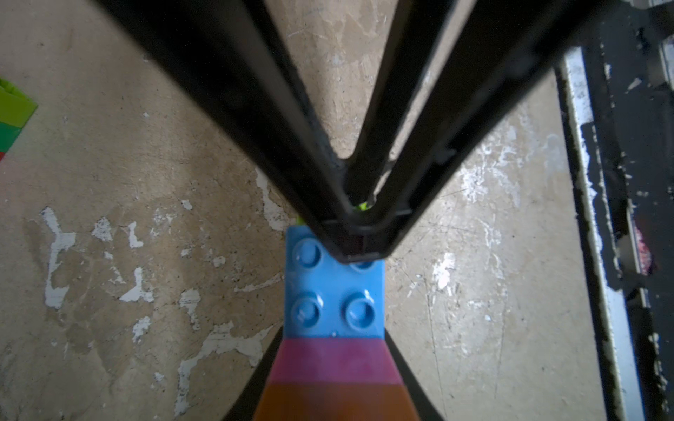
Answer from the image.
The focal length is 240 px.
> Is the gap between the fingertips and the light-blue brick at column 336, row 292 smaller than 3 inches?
yes
